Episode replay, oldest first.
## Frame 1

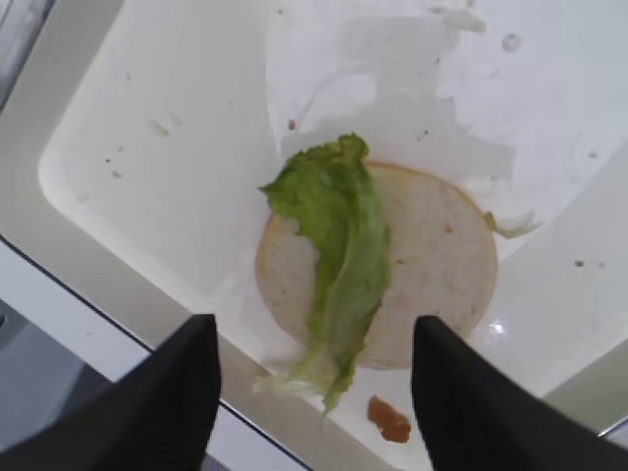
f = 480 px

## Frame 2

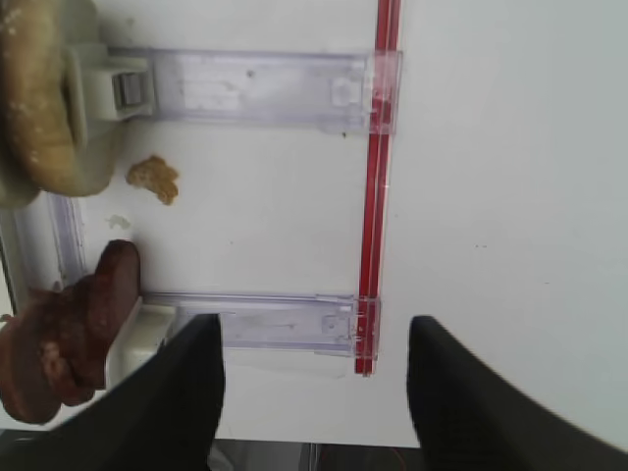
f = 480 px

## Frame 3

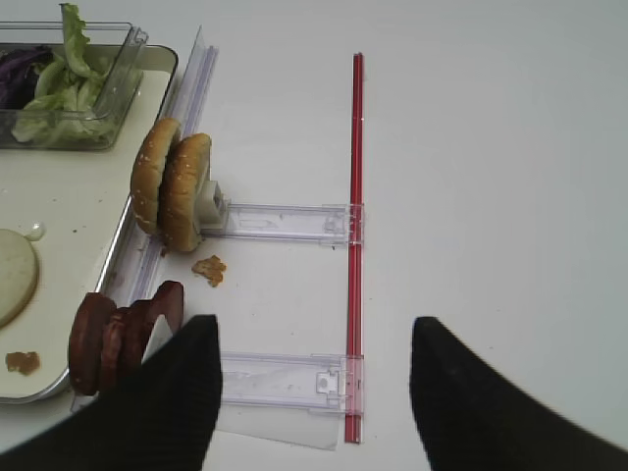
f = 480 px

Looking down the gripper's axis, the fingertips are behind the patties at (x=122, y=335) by 14.6 cm.
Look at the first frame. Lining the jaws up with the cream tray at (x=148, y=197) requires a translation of 7.2 cm to the left and 0.8 cm up.
